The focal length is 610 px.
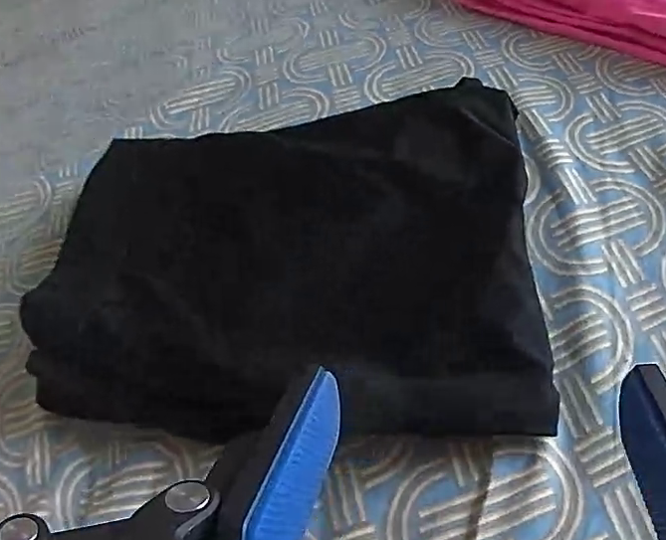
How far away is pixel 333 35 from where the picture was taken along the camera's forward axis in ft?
1.66

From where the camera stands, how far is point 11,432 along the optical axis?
31.5 cm

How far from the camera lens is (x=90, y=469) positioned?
29.3 centimetres

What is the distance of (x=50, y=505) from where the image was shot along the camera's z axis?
285mm

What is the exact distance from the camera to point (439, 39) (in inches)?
18.59

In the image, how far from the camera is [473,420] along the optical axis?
26.3 cm
